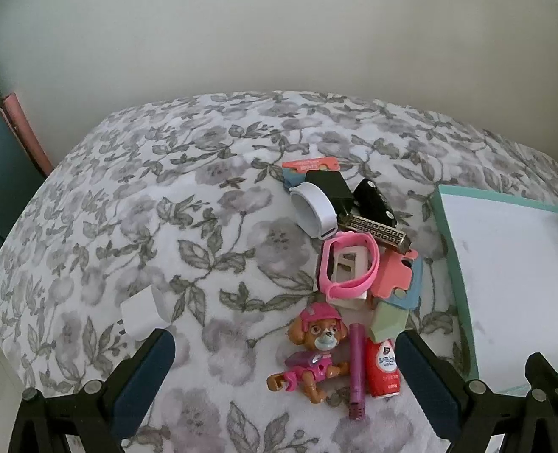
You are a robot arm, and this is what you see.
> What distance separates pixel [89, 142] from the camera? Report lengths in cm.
56.2
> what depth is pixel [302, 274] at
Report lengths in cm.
24.9
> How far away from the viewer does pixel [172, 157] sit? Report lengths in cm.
41.1
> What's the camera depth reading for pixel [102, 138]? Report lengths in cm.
55.3
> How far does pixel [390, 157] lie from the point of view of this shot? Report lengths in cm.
34.2
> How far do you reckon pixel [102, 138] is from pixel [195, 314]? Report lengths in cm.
60.1
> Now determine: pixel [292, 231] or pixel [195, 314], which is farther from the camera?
pixel [292, 231]
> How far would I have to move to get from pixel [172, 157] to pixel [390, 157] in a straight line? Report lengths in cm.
34.7
